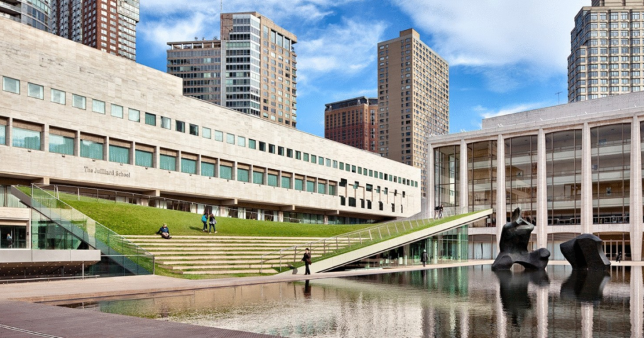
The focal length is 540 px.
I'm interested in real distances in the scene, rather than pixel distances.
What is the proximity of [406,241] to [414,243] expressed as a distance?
2.97 meters

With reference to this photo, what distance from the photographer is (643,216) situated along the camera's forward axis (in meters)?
62.3

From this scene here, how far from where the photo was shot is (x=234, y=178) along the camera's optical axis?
60.0 meters

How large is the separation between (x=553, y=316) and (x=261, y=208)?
54481mm

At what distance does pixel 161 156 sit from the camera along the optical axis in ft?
173

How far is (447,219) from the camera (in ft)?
157

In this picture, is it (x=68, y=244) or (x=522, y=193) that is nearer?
(x=68, y=244)

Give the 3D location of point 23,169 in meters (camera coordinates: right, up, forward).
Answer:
(-22.65, -0.02, 41.16)

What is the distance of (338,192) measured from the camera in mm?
77000

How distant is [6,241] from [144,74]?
32.0 metres

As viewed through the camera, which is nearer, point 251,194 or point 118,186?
point 118,186

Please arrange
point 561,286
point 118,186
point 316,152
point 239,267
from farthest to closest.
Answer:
1. point 316,152
2. point 118,186
3. point 239,267
4. point 561,286

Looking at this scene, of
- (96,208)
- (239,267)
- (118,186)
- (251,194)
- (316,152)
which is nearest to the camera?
(239,267)

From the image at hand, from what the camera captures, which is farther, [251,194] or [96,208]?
[251,194]

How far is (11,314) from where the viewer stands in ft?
43.6

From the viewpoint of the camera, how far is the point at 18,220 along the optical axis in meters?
40.2

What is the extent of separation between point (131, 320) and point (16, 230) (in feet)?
100

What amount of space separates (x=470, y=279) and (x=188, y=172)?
113 feet

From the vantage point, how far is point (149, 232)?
35.6 m

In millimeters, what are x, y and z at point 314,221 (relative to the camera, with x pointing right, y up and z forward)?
(-1076, -7189, 74250)

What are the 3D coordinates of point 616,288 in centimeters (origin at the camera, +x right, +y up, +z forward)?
(1265, -513, 2334)

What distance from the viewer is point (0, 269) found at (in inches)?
869

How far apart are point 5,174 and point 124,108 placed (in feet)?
38.8
